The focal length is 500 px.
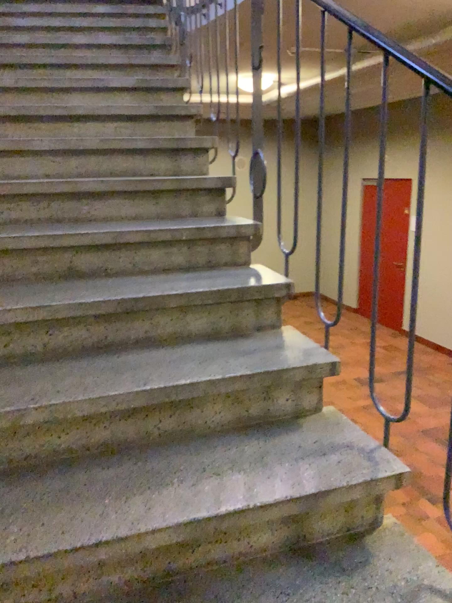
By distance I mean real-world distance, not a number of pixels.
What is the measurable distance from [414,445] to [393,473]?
136 inches

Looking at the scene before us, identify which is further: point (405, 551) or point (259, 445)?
point (259, 445)

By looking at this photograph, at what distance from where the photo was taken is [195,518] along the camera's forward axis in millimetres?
1041

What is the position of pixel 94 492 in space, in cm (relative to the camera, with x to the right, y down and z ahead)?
(-29, 44, 112)

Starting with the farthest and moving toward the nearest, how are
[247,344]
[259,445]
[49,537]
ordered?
[247,344], [259,445], [49,537]

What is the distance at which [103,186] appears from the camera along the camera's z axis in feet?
6.59

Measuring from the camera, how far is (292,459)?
1.23 meters

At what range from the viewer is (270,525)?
3.80 ft

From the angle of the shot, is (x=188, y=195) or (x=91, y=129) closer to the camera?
(x=188, y=195)

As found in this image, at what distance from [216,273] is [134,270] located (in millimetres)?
301

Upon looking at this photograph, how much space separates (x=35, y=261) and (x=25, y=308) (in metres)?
0.33

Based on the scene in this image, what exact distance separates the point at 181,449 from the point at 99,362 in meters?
0.35

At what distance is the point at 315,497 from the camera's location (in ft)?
3.70

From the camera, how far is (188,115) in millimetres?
2459

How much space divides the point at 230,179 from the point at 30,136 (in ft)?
3.01

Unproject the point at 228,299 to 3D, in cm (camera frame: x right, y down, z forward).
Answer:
(1, 1, 162)

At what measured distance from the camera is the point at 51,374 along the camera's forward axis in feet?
4.45

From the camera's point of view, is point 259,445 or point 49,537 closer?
point 49,537

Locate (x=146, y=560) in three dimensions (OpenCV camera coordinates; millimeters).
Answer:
(-169, 566, 1073)

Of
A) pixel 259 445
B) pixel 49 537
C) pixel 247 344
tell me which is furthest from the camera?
pixel 247 344

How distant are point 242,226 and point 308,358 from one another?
2.13 ft

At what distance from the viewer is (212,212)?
2088 millimetres

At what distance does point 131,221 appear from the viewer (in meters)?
2.00
